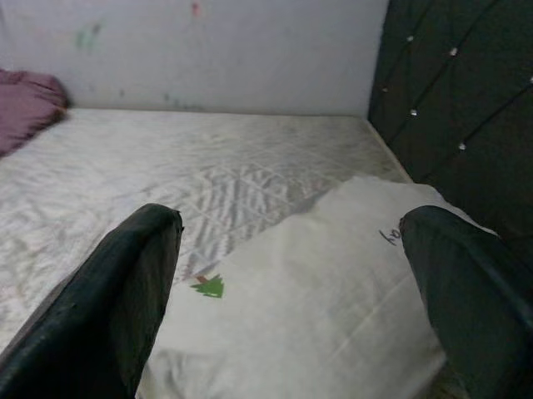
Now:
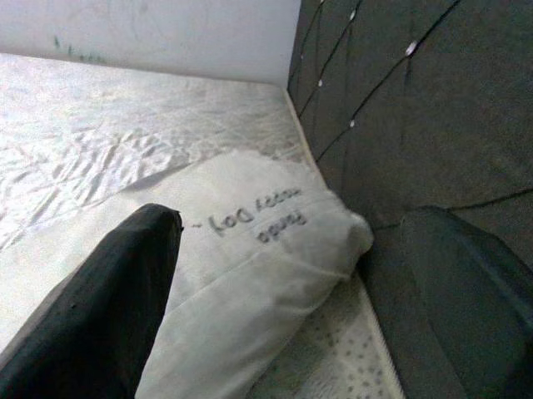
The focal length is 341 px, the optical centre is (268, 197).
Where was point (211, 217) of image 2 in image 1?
[379, 230]
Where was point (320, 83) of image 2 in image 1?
[414, 113]
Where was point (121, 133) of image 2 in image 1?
[238, 169]
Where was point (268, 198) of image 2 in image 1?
hidden
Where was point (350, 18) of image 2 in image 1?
[451, 54]
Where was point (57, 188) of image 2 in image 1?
[206, 216]
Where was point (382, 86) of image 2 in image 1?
[502, 111]
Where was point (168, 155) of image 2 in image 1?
[284, 185]
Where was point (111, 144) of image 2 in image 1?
[233, 178]
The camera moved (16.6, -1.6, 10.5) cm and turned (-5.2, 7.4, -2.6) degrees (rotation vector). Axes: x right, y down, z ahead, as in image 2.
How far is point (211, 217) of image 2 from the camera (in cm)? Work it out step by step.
In image 1: (379, 230)
Lens distortion: small
Corrected for the turn = (379, 230) rotated by (5.2, -7.4, 2.6) degrees = (331, 202)
Parallax in x = 331 − 211 = 120 px
Pixels from centre = 331 − 268 = 63 px
Depth = (focal length × move right − pixels from centre × move ahead) / parallax = (341 × 16.6 − 63 × 10.5) / 120 = (5660.6 − 661.5) / 120 = 4999.1 / 120 = 41.7 cm
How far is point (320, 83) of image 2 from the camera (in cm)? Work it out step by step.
In image 1: (414, 113)
Lens distortion: small
Corrected for the turn = (414, 113) rotated by (5.2, -7.4, 2.6) degrees = (372, 90)
Parallax in x = 372 − 320 = 52 px
Pixels from centre = 372 − 268 = 104 px
Depth = (focal length × move right − pixels from centre × move ahead) / parallax = (341 × 16.6 − 104 × 10.5) / 52 = (5660.6 − 1092) / 52 = 4568.6 / 52 = 87.9 cm
